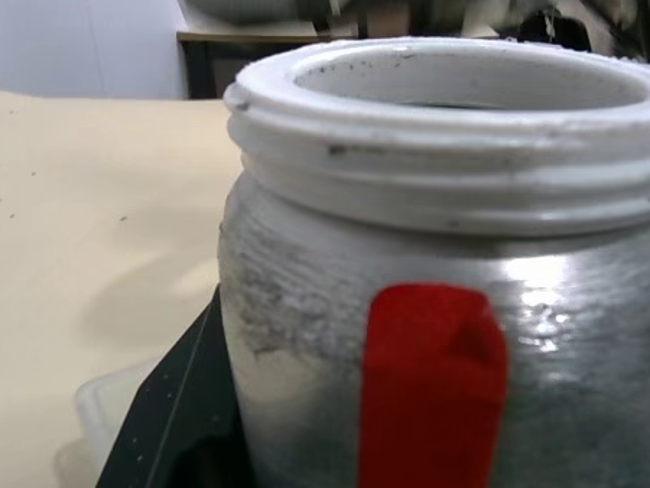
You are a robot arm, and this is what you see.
Is pixel [571, 2] nearer than 20 in to the camera or not? -> yes
What's the range from the camera to pixel [331, 70]? Use inches. Use a full sentence. -> From the viewpoint of this photo, pixel [331, 70] is 2.7 in away.
What is the distance between pixel [331, 70] and pixel [577, 100], measured point to point? Use inches. Use a full sentence. -> The distance separating pixel [331, 70] and pixel [577, 100] is roughly 1.2 in.
In three-dimensional space, how far apart are pixel [253, 181] and pixel [210, 406]? Use inches. Use a full sentence. -> In the real scene, pixel [253, 181] and pixel [210, 406] are separated by 1.0 in, point to point.
What's the depth of pixel [140, 403] in this frame? Use inches. Use a full sentence. -> The camera is separated from pixel [140, 403] by 2.6 in.
